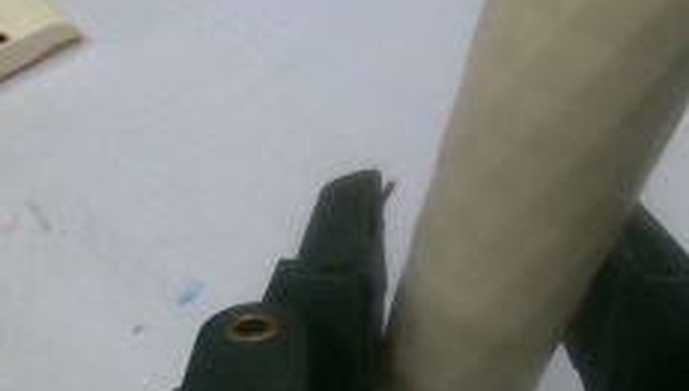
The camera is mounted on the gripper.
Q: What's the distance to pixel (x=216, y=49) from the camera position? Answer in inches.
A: 14.2 in
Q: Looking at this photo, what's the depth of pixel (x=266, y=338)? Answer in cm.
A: 7.0 cm
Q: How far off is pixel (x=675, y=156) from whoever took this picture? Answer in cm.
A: 27.1 cm
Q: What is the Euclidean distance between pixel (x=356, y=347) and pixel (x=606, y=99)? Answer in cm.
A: 4.0 cm
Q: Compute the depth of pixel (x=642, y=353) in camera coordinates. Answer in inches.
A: 2.8 in
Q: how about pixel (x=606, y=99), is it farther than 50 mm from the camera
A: yep
